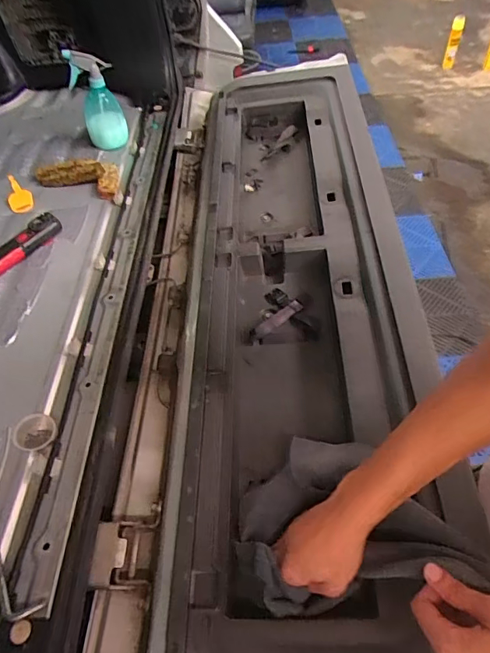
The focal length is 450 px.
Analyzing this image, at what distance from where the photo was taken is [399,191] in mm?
2201

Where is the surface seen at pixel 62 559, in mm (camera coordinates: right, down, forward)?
(-207, 265, 510)

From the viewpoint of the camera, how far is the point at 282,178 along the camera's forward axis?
101.0 centimetres

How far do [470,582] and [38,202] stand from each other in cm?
94.3

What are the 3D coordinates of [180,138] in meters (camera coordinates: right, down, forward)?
(-0.151, -0.438, 1.064)

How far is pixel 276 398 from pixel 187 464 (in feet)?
0.539

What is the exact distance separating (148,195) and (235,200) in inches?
6.97

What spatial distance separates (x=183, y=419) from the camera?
58.3 centimetres

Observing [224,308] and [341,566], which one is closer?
[341,566]

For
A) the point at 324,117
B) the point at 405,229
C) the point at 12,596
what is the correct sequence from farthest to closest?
the point at 405,229, the point at 324,117, the point at 12,596

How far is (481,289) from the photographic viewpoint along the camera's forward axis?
184.2 centimetres

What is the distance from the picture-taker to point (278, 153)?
1035 millimetres

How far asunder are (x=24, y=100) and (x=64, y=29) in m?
0.214

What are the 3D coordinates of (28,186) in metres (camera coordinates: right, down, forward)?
(-0.458, -0.297, 0.965)

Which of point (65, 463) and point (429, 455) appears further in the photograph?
point (65, 463)

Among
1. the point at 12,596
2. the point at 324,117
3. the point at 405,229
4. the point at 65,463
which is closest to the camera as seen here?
the point at 12,596

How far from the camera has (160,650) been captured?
439 mm

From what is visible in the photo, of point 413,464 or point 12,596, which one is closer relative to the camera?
point 413,464

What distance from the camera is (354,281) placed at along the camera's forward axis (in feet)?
2.357

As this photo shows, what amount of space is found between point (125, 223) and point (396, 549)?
0.695 metres

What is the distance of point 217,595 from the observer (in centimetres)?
47.8

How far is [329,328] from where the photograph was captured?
2.349ft

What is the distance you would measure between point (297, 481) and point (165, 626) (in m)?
0.199
